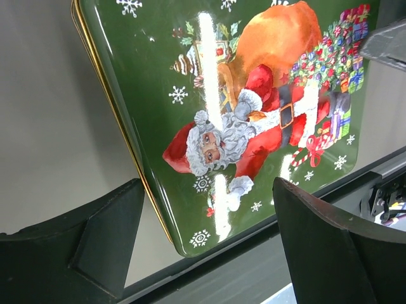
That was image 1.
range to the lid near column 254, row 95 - 16 centimeters
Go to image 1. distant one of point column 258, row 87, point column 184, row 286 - Point column 184, row 286
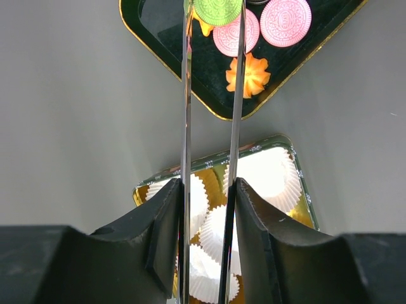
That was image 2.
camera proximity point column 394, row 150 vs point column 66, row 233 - Point column 66, row 233
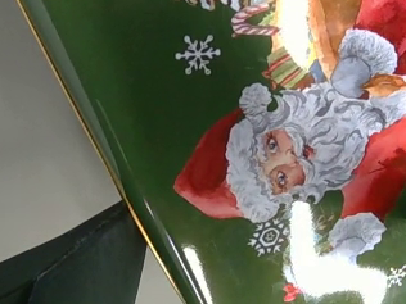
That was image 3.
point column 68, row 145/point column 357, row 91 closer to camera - Point column 357, row 91
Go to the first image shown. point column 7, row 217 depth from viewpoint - 16 centimeters
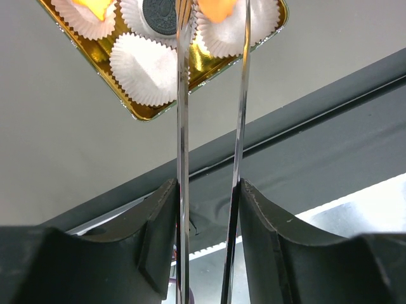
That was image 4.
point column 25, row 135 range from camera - 32 centimeters
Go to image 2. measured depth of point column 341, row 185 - 25 centimeters
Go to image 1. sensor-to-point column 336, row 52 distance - 18 centimeters
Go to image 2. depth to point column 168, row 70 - 25 centimeters
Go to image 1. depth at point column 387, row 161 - 41 centimeters
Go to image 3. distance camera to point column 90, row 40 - 10 centimeters
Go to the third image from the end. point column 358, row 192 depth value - 25 centimeters
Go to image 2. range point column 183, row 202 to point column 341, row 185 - 19 centimeters
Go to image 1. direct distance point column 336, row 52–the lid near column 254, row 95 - 7 centimeters
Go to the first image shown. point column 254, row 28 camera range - 15 centimeters
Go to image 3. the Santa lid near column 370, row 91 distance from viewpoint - 12 centimeters
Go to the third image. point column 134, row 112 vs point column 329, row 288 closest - Point column 134, row 112
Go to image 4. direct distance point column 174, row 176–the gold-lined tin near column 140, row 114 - 12 centimeters
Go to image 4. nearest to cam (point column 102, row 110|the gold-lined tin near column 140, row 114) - The gold-lined tin near column 140, row 114
